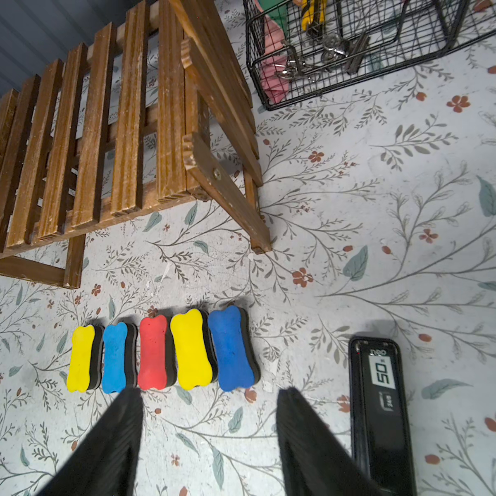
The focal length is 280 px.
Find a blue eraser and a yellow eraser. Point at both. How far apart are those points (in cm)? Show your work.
Blue eraser: pixel (228, 323), depth ≈ 27.5 cm
Yellow eraser: pixel (197, 370), depth ≈ 27.6 cm
Difference in the image plane ≈ 5.4 cm
Depth difference = 27.6 − 27.5 = 0.1 cm
Distance = √(difference in the image plane² + depth difference²) = √(5.4² + 0.1²) = 5.4 cm
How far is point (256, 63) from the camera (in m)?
0.30
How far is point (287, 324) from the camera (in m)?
0.27
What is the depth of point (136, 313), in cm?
35.7
